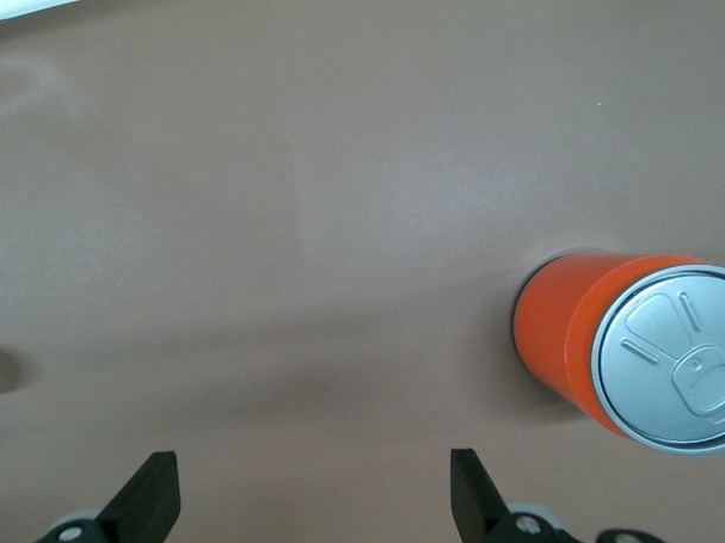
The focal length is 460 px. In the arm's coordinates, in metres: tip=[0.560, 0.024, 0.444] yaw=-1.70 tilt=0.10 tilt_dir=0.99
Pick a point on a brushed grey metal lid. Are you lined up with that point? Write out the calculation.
Brushed grey metal lid: pixel (659, 337)
Going straight down, the gripper lands at: (366, 308)
Error right in the picture: about 0.261 m
Error up in the picture: about -0.002 m
Picture right, in the arm's axes = (cos(yaw), sin(yaw)) = (cos(-1.70), sin(-1.70)) = (-0.129, -0.992)
Picture up, in the arm's axes = (-sin(yaw), cos(yaw)) = (0.992, -0.129)
Move = error right * picture right + error up * picture up = 0.261 * (-0.129, -0.992) + (-0.002) * (0.992, -0.129) = (-0.036, -0.259) m
Goal = tip + move = (0.560, 0.024) + (-0.036, -0.259) = (0.524, -0.235) m
Length of the move = sqrt((-0.036)^2 + (-0.259)^2) = 0.261 m
Lined up (within 0.02 m)? 0.261 >= 0.02, so no
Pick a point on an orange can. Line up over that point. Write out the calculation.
Orange can: pixel (620, 331)
Going straight down, the gripper lands at: (366, 308)
Error right in the picture: about 0.227 m
Error up in the picture: about 0.003 m
Picture right, in the arm's axes = (cos(yaw), sin(yaw)) = (cos(-1.70), sin(-1.70)) = (-0.129, -0.992)
Picture up, in the arm's axes = (-sin(yaw), cos(yaw)) = (0.992, -0.129)
Move = error right * picture right + error up * picture up = 0.227 * (-0.129, -0.992) + 0.003 * (0.992, -0.129) = (-0.026, -0.226) m
Goal = tip + move = (0.560, 0.024) + (-0.026, -0.226) = (0.534, -0.202) m
Length of the move = sqrt((-0.026)^2 + (-0.226)^2) = 0.227 m
Already lined up (within 0.02 m)? 0.227 >= 0.02, so no
